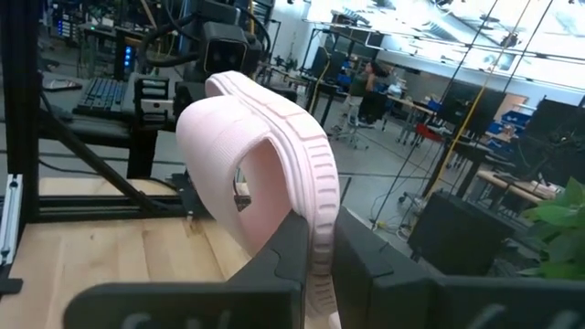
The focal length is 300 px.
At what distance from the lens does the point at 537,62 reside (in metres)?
3.911

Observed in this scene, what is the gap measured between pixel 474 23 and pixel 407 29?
1.001 meters

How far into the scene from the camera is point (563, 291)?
36 millimetres

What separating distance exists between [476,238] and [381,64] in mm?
3814

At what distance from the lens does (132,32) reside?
357.5 centimetres

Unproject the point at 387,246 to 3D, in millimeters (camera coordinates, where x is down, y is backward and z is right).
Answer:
(20, -75, 24)

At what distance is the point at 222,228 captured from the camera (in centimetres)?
74.3

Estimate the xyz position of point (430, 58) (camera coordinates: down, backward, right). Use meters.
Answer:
(-1.810, -4.907, 2.326)

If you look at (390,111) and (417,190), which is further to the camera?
(390,111)

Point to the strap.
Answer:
[219,137]

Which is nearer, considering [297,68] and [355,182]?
[355,182]

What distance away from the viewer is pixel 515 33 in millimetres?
3977

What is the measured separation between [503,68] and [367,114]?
6.720 ft

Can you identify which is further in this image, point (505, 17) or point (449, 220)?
point (505, 17)

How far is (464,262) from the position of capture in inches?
91.56

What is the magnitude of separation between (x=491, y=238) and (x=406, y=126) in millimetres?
3521

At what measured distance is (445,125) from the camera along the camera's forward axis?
322.4 centimetres

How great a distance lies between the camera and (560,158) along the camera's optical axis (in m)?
2.626
